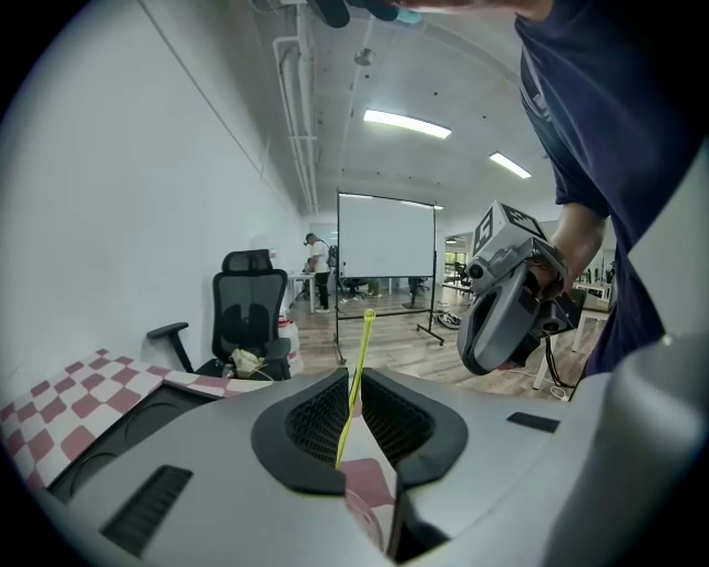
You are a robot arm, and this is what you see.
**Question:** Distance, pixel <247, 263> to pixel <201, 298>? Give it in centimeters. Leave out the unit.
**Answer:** 38.1

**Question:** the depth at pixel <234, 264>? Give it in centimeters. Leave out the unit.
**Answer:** 95.1

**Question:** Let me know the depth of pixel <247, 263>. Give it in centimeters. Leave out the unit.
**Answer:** 99.2

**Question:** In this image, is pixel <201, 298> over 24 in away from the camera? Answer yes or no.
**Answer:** yes

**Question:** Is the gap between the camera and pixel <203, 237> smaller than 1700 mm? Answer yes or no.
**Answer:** yes

